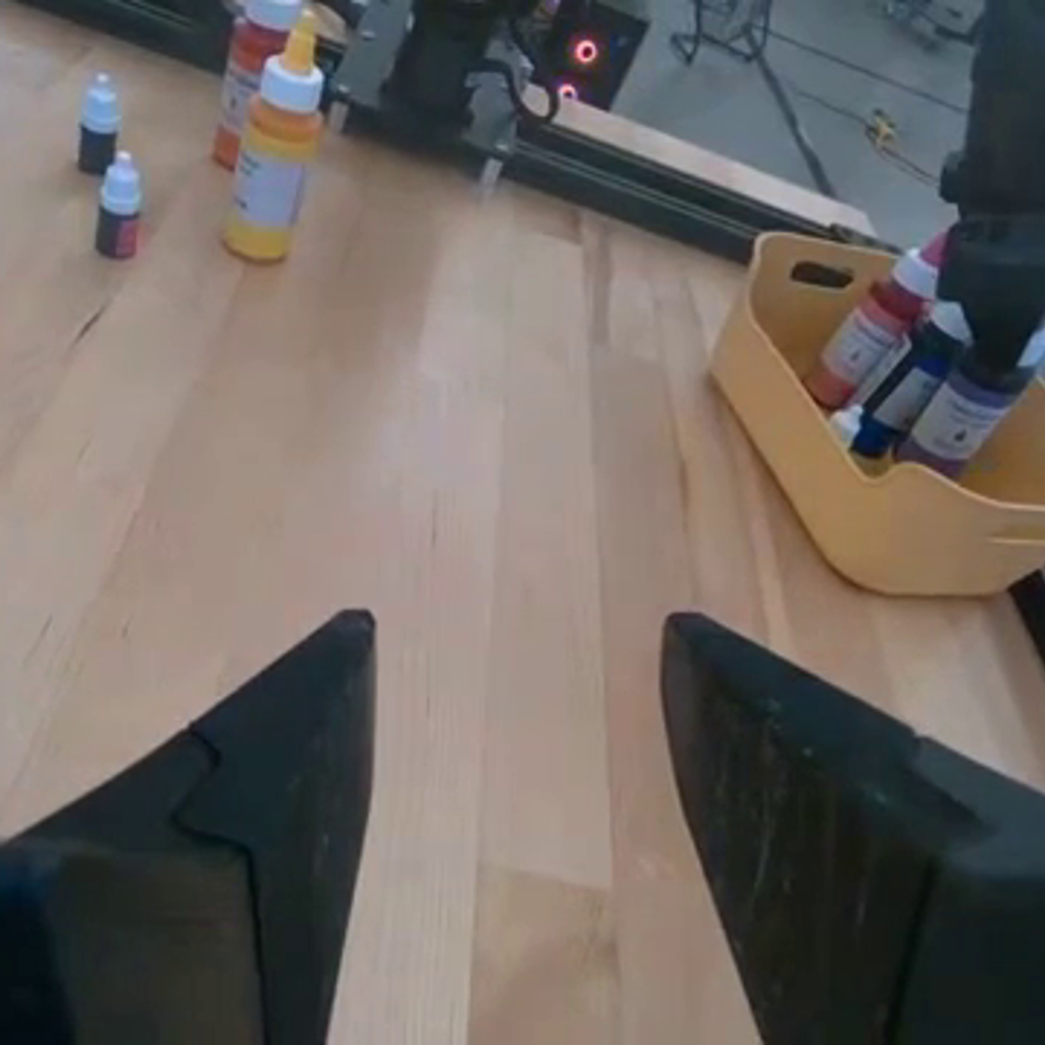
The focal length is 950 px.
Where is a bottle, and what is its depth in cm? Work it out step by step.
Position in the image: (285, 111)
Edges: (244, 129), (318, 146)
Size in the image = √((318 - 244)² + (146 - 129)²) = 76 px
Actual size ≈ 3.4 cm
Depth = focal length × actual size / size in the image = 950 × 3.4 / 76 = 42.5 cm
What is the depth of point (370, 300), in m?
0.478
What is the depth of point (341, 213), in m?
0.528
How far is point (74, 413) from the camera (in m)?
0.362
